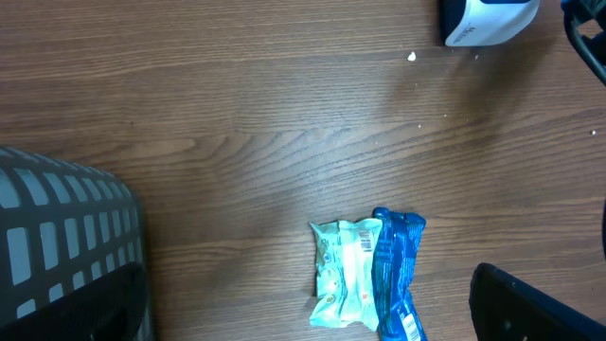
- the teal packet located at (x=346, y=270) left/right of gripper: Right
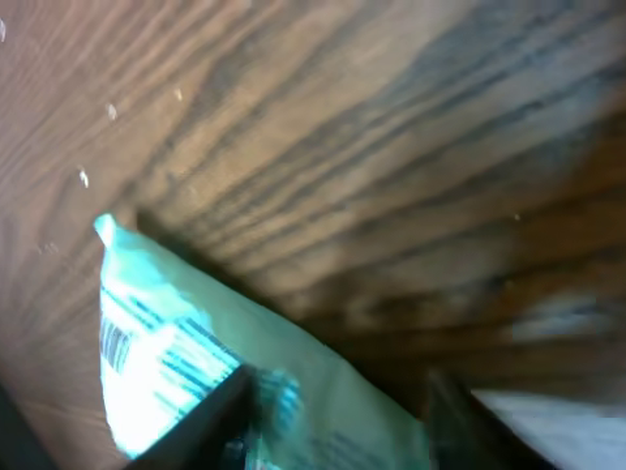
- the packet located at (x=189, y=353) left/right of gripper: Left
